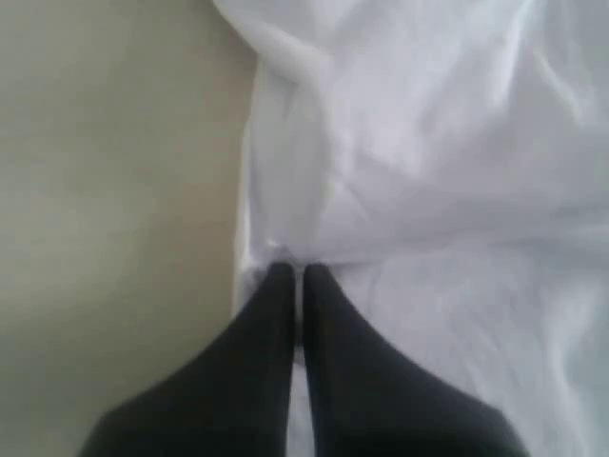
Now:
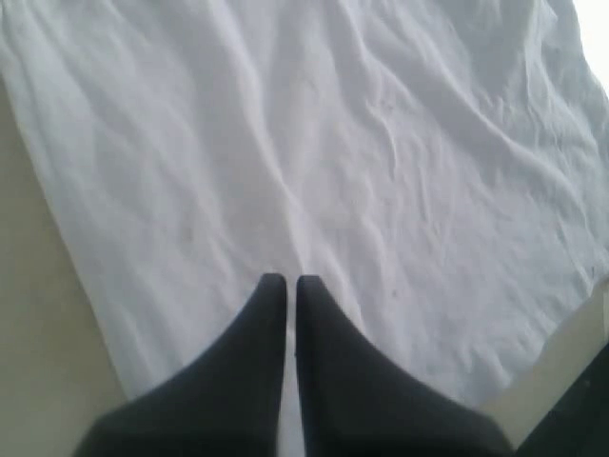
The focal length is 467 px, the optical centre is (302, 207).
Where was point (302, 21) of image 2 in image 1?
out of view
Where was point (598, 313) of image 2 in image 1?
out of view
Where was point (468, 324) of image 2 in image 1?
out of view
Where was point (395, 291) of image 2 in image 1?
out of view
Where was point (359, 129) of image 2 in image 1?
out of view
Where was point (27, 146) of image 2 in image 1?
out of view
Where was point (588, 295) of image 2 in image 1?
out of view
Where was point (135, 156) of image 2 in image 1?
out of view
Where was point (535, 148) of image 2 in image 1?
out of view
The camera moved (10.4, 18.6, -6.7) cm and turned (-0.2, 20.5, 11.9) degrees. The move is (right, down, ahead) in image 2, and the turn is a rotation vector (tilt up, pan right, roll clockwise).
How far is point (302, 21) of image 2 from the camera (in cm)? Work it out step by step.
Match in image 1: out of view, so can't triangulate
Depth by eye ≈ 25.6 cm
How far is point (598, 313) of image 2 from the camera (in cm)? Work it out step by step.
Match in image 1: out of view, so can't triangulate
Depth by eye ≈ 38.2 cm
